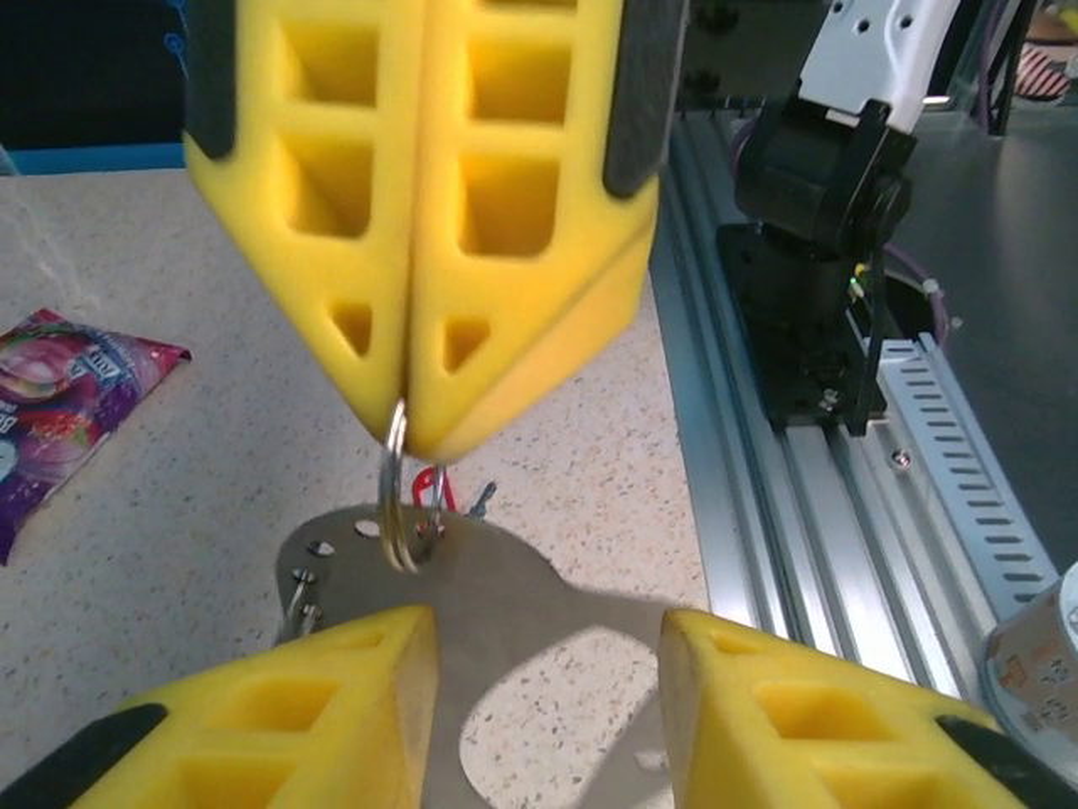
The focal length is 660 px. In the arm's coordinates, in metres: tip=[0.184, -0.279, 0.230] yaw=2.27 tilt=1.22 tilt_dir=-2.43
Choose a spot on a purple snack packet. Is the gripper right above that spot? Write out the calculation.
Purple snack packet: pixel (73, 380)
Where the gripper would land: below the image
Offset right in the image ≈ -0.308 m
Offset up in the image ≈ 0.246 m
Image right, in the arm's axes = (cos(yaw), sin(yaw)) = (cos(2.27), sin(2.27)) = (-0.644, 0.765)
Image up, in the arm's axes = (-sin(yaw), cos(yaw)) = (-0.765, -0.644)
Move = offset right × image right + offset up × image up = -0.308 × (-0.644, 0.765) + 0.246 × (-0.765, -0.644) = (0.010, -0.394) m
Goal = tip + move = (0.184, -0.279) + (0.010, -0.394) = (0.194, -0.673) m
Length of the move = √(0.010² + (-0.394)²) = 0.394 m
Lined up (within 0.02 m)? 0.394 ≥ 0.02, so no
